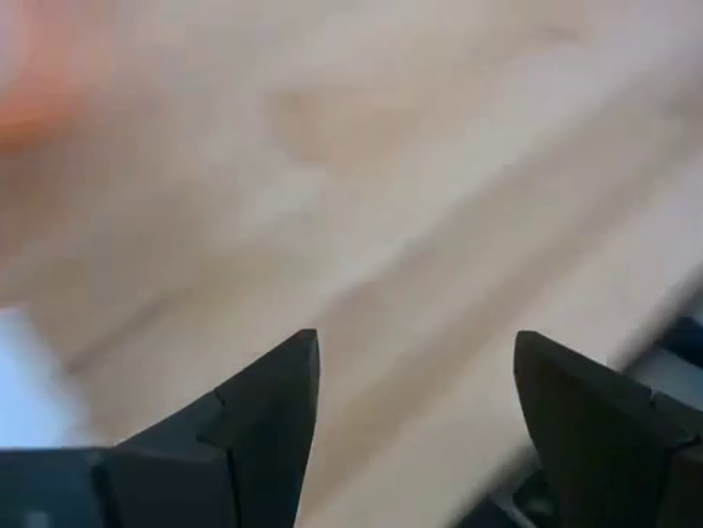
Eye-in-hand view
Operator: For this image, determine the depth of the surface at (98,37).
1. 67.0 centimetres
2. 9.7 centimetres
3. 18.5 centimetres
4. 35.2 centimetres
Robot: 3
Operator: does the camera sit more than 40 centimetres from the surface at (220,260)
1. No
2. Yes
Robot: 1
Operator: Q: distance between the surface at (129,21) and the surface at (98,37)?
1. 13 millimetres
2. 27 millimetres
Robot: 1
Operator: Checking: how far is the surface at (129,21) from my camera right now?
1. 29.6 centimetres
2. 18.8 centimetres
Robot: 2
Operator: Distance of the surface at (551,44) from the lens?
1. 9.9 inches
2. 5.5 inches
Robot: 1
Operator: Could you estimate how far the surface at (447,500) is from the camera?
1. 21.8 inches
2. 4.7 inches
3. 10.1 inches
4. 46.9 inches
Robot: 3
